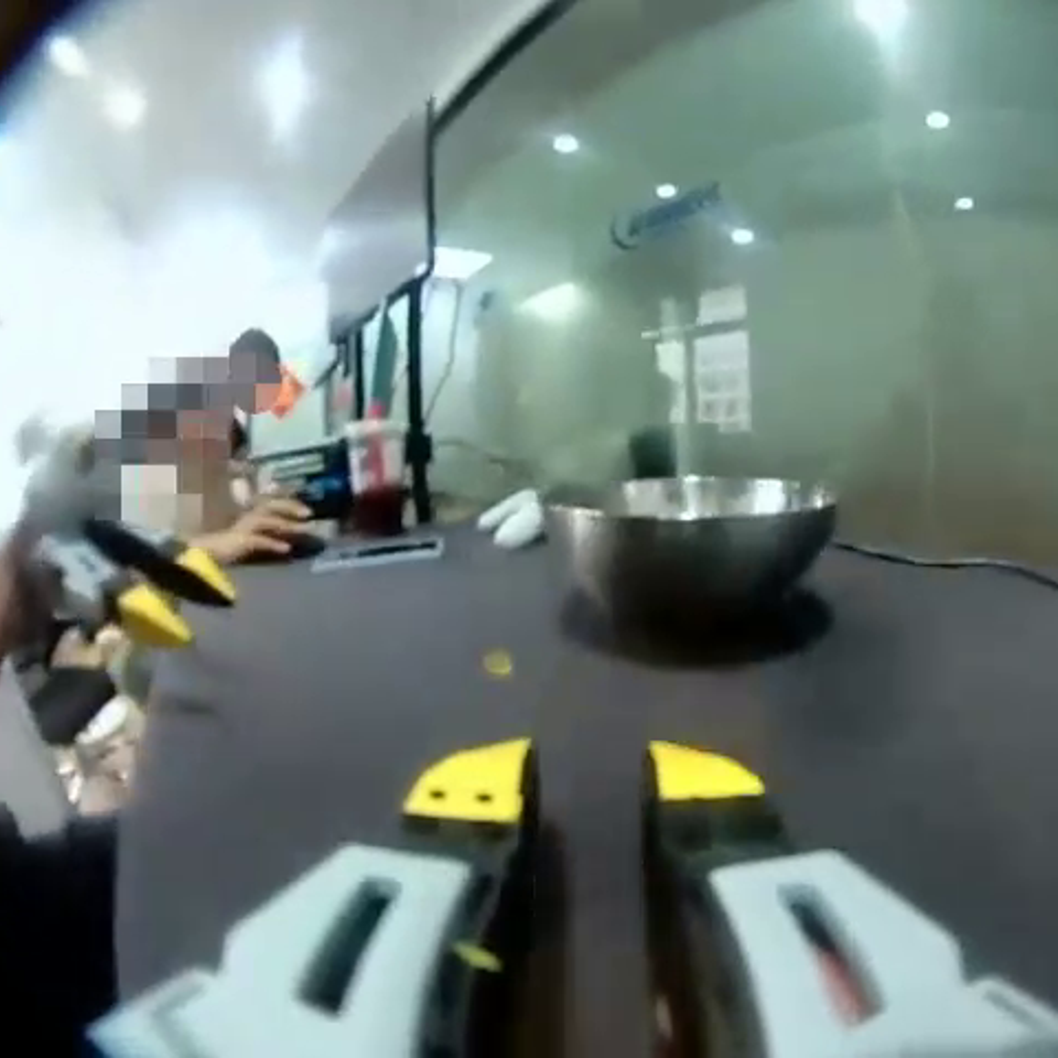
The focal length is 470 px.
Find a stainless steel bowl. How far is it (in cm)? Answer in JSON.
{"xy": [686, 549], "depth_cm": 21.7}
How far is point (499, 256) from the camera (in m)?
1.03
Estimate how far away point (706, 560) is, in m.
0.22
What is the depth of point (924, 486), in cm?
44.3
